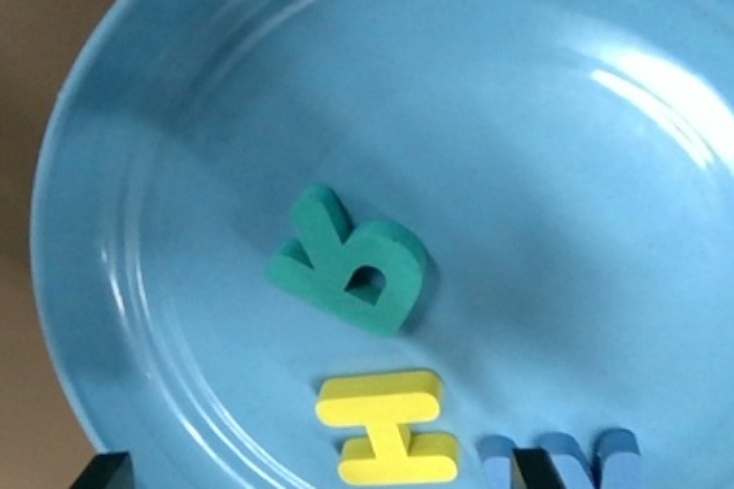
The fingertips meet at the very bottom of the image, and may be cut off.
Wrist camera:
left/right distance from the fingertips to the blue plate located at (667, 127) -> Should be 3in right.
